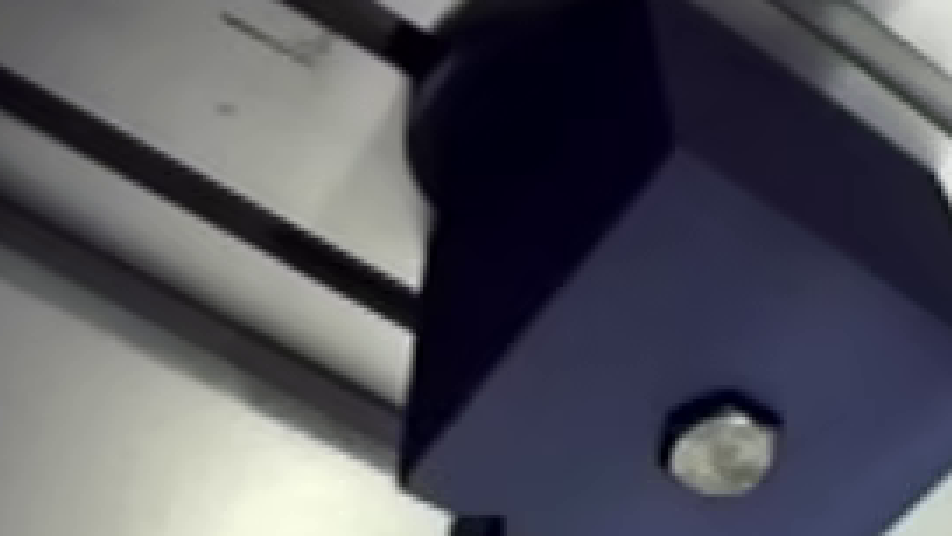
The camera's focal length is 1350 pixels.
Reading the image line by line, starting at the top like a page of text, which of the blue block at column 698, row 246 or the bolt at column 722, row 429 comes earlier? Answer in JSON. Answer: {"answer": "the blue block"}
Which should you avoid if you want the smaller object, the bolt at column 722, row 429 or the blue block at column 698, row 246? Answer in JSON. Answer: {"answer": "the blue block"}
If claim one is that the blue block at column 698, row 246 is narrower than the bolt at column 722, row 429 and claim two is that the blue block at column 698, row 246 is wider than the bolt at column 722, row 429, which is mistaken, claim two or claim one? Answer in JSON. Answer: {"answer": "claim one"}
